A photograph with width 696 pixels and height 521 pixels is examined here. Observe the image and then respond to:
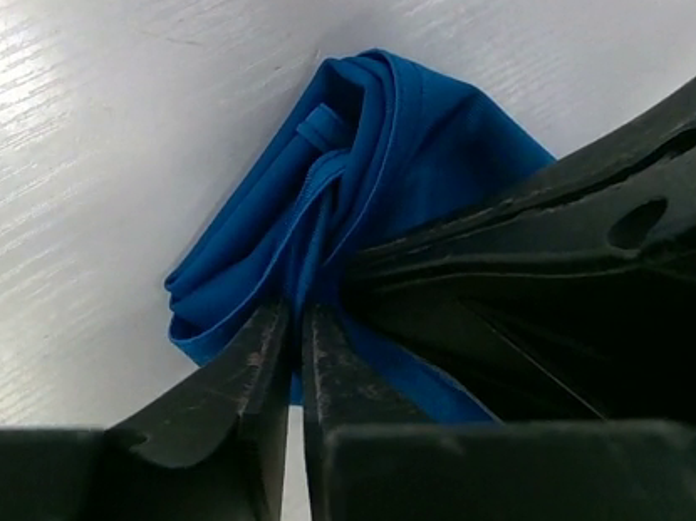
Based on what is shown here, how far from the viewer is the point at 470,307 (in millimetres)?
115

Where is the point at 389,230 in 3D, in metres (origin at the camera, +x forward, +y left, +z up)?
(0.151, -0.010, 0.007)

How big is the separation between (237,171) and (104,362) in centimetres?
5.8

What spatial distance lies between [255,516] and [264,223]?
7.3cm

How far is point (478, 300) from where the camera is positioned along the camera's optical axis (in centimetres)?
11.2

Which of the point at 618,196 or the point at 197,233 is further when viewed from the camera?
the point at 197,233

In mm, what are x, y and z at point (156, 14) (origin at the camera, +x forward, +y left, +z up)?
(142, 42, 55)

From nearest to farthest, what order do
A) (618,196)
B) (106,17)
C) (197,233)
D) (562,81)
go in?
(618,196), (106,17), (197,233), (562,81)

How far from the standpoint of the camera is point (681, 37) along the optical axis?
190mm

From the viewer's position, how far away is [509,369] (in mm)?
118

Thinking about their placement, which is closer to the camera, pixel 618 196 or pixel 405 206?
pixel 618 196

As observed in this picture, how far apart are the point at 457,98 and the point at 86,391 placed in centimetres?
11.5

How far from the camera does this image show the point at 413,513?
0.031m

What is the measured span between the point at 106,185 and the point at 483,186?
89mm

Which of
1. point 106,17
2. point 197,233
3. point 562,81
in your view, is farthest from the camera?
point 562,81

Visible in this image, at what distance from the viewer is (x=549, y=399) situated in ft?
0.376

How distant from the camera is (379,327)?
0.140 metres

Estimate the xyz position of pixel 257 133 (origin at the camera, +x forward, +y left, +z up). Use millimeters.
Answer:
(157, 22, 31)

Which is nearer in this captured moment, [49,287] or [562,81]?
[49,287]

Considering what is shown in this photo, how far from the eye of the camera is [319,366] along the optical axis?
0.331ft

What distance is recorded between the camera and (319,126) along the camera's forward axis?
149 millimetres

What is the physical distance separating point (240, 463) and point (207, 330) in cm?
7.6

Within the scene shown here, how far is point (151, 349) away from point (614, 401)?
0.109m
